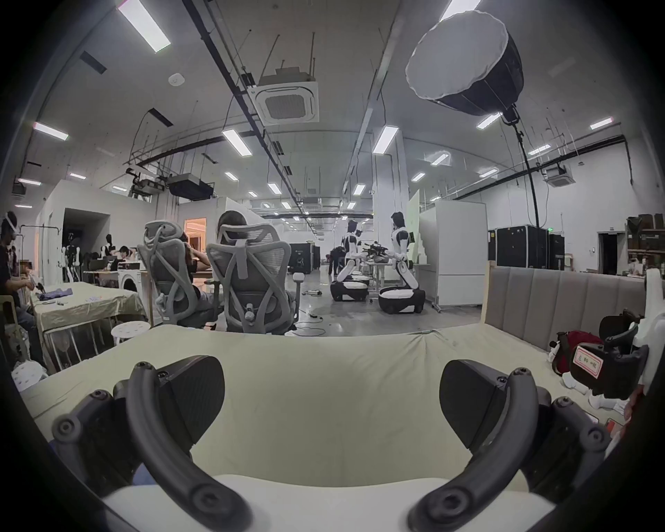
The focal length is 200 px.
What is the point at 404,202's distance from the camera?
5539mm

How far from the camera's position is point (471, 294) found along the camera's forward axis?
2.724 metres

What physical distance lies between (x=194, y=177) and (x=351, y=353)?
692.9cm

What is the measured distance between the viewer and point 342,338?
0.922 m

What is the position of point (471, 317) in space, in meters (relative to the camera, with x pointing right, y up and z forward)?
(1.946, -0.720, 2.271)

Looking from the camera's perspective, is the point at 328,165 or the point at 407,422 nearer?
the point at 407,422

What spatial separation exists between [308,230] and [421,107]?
586.4 centimetres

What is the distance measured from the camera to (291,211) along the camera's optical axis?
770.3cm

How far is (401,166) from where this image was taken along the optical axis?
5.474 metres

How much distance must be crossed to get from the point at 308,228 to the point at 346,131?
3.926 meters

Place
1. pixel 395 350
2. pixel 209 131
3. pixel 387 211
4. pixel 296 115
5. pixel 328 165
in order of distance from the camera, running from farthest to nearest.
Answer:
1. pixel 328 165
2. pixel 387 211
3. pixel 209 131
4. pixel 296 115
5. pixel 395 350

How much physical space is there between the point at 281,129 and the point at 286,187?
2.662 m

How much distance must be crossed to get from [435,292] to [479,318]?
0.876 meters

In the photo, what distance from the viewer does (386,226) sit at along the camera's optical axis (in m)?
5.683

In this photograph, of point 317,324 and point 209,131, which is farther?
point 209,131

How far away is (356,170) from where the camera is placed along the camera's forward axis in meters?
6.562

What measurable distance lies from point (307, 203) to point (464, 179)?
21.577ft

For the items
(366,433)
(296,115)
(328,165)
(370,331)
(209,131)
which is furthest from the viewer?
(328,165)

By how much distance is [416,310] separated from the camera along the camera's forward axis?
271.1 cm

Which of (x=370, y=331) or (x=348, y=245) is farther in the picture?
(x=348, y=245)

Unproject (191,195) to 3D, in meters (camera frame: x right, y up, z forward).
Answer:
(-5.000, 2.505, 5.469)

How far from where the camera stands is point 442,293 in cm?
281.1

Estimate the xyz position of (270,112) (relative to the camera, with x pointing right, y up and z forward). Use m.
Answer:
(-1.015, 2.516, 2.453)
